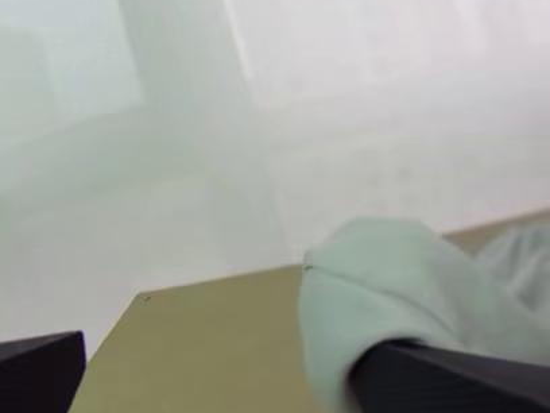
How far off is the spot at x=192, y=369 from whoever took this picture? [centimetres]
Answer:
38.4 cm
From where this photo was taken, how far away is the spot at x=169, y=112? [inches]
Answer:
22.1 in
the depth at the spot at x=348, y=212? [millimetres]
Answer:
586 mm
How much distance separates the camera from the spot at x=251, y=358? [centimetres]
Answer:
38.3 cm
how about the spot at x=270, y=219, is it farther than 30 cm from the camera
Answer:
yes
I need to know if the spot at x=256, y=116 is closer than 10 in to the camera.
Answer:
no
